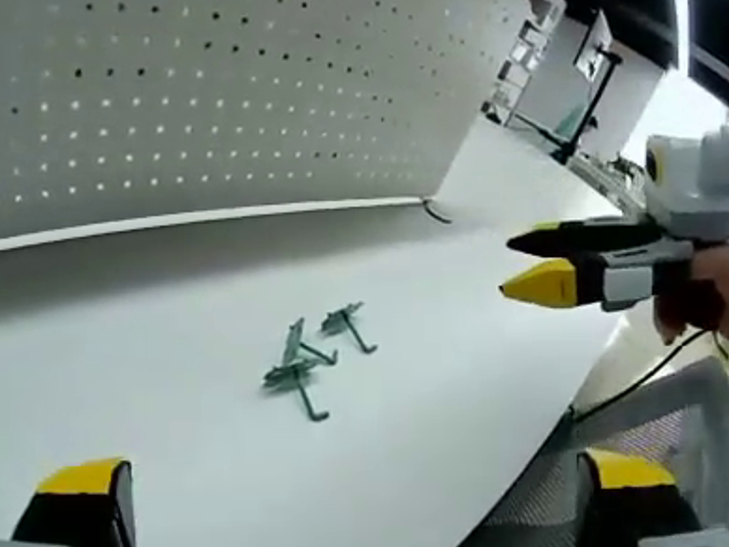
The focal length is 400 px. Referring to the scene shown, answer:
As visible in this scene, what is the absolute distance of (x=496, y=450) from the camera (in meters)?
0.298

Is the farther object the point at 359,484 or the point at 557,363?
the point at 557,363

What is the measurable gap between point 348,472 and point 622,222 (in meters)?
0.274

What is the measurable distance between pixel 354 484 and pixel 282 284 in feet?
0.626

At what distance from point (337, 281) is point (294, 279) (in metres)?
0.046

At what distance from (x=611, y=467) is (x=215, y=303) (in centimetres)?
29.7

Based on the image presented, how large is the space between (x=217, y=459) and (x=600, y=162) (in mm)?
3794

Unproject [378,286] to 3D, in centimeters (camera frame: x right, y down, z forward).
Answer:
(1.5, 1.4, 41.1)

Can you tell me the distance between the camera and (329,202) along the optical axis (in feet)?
1.621

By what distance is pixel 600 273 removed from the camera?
208 millimetres

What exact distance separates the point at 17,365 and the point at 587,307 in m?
0.723

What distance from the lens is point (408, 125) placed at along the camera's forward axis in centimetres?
48.4

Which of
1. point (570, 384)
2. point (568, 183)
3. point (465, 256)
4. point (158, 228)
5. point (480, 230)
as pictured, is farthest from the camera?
point (568, 183)

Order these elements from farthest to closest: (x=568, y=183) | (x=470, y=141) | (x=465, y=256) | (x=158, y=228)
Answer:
1. (x=568, y=183)
2. (x=470, y=141)
3. (x=465, y=256)
4. (x=158, y=228)

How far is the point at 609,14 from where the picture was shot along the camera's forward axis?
355.0cm

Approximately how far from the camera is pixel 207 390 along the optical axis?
0.248 meters

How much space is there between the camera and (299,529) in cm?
19.8

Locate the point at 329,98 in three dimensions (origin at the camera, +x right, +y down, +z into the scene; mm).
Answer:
(-35, -179, 380)

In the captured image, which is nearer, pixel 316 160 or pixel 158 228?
pixel 158 228

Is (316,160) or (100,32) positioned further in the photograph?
(316,160)

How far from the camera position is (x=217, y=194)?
1.236ft

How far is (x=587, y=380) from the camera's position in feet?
1.413

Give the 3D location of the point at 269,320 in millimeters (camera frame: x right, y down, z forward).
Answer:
(-78, 39, 320)
